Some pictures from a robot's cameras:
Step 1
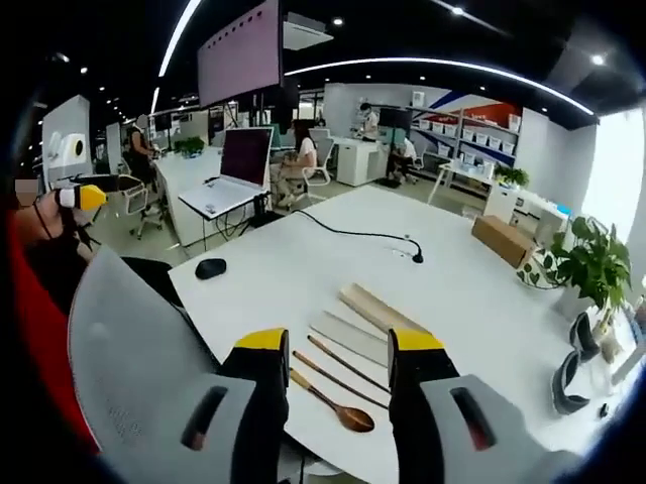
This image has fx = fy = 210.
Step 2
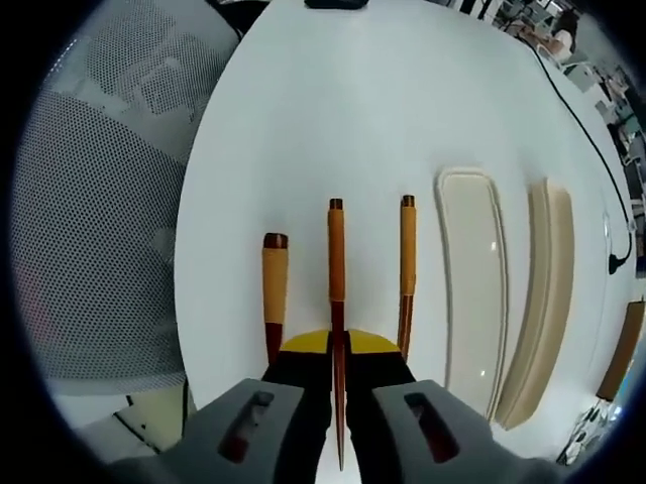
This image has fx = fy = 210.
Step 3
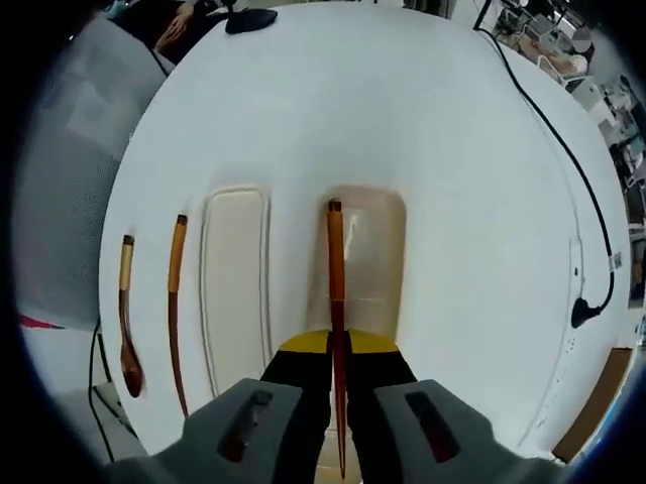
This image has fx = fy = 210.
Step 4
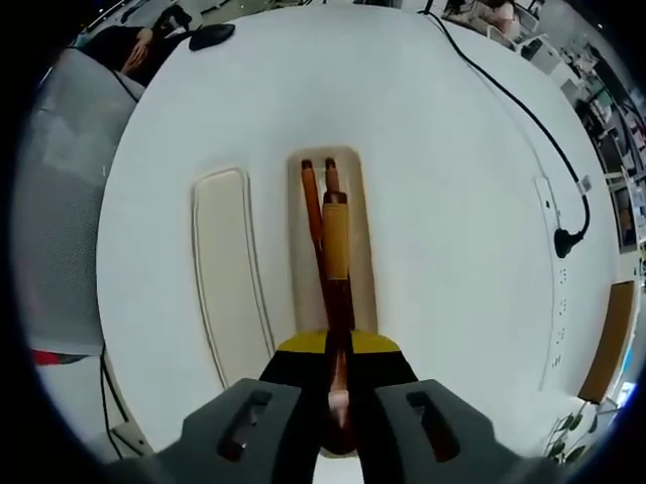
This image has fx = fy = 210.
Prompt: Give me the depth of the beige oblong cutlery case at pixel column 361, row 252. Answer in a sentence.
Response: The picture puts the beige oblong cutlery case at pixel column 361, row 252 at a depth of 15.0 cm.

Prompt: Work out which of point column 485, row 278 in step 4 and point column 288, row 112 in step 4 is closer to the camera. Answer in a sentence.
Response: Of point column 485, row 278 in step 4 and point column 288, row 112 in step 4, the camera is closer to point column 485, row 278 in step 4.

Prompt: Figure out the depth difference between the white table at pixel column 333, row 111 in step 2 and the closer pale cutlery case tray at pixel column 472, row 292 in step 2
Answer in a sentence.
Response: From the camera, the white table at pixel column 333, row 111 in step 2 is more distant than the pale cutlery case tray at pixel column 472, row 292 in step 2 by 2.4 cm.

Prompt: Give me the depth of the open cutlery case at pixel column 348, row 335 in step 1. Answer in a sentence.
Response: The estimated depth of the open cutlery case at pixel column 348, row 335 in step 1 from the camera is 41.0 cm.

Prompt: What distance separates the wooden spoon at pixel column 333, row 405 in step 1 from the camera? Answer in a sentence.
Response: In camera coordinates, the wooden spoon at pixel column 333, row 405 in step 1 has a depth of 27.1 cm.

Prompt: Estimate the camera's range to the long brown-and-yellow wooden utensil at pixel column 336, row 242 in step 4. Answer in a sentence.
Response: The distance between the lens and the long brown-and-yellow wooden utensil at pixel column 336, row 242 in step 4 is 12.7 cm.

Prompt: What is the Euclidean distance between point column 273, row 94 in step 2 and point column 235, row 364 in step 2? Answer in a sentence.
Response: A straight line from point column 273, row 94 in step 2 to point column 235, row 364 in step 2 would be 22.2 cm long.

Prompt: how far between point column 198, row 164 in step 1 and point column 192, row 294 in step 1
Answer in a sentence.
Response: From point column 198, row 164 in step 1 to point column 192, row 294 in step 1 it is 233.9 cm.

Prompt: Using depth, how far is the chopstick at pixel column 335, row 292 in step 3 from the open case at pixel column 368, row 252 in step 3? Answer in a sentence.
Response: The distance of the chopstick at pixel column 335, row 292 in step 3 from the open case at pixel column 368, row 252 in step 3 is about 3.4 cm.

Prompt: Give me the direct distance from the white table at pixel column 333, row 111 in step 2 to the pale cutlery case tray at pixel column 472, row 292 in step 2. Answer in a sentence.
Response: The straight-line distance between the white table at pixel column 333, row 111 in step 2 and the pale cutlery case tray at pixel column 472, row 292 in step 2 is 17.1 cm.

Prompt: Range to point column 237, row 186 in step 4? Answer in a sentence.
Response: The distance from the camera to point column 237, row 186 in step 4 comes out to 15.8 cm.

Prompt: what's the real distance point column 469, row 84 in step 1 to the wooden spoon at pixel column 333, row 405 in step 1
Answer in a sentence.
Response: Measured point to point, point column 469, row 84 in step 1 and the wooden spoon at pixel column 333, row 405 in step 1 are 673.1 cm apart.

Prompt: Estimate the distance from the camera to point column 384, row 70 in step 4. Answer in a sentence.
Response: From where the picture was taken, point column 384, row 70 in step 4 is about 19.1 cm away.

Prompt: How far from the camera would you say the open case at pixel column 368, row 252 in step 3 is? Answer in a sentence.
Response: The open case at pixel column 368, row 252 in step 3 has a depth from the camera of 13.5 cm.

